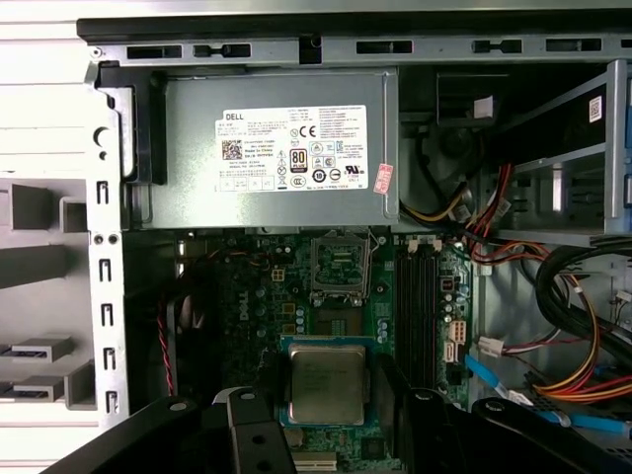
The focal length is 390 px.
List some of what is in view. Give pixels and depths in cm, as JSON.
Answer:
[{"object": "cpu", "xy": [326, 383], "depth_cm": 15.7}]

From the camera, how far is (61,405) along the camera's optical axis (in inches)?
14.60

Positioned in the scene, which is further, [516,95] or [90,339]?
[90,339]

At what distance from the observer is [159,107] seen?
0.198m

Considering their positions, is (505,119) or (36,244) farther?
(36,244)

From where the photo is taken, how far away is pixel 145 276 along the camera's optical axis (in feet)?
0.726

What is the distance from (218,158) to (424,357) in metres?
0.252

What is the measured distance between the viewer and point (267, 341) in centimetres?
35.1

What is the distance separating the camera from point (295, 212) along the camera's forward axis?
0.203 meters

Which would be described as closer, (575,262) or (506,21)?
(506,21)

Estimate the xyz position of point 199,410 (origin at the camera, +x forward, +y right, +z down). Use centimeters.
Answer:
(10.0, -2.9, 4.2)

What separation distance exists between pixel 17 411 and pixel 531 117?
51.6 cm

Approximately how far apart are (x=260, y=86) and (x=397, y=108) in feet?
0.233

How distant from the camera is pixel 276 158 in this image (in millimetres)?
202

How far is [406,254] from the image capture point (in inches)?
13.43

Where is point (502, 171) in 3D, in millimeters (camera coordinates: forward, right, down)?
(305, 147, -57)

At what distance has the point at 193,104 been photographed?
0.200m

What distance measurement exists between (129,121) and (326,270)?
20.4 centimetres
